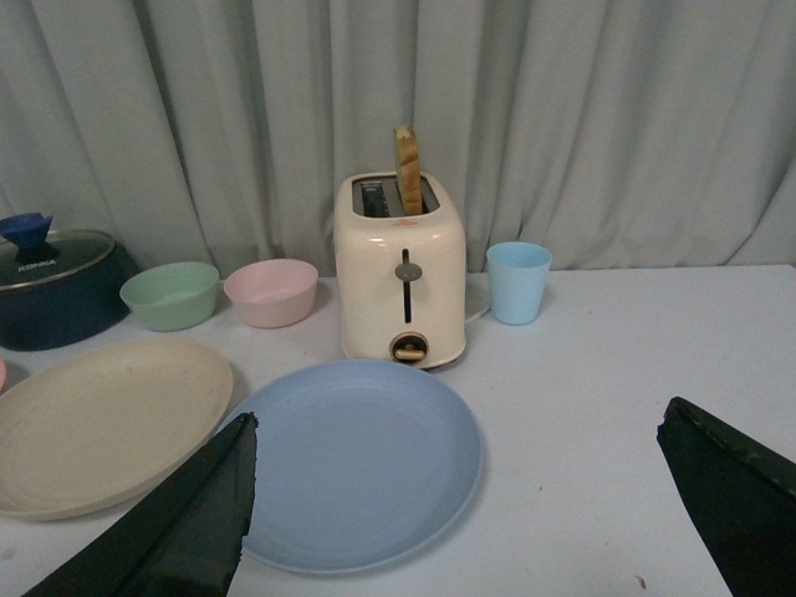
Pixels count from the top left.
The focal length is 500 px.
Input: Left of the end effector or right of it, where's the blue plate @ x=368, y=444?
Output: left
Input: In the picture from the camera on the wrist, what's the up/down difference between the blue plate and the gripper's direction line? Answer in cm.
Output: down 26 cm
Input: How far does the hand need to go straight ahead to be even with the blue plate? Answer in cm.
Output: 24 cm
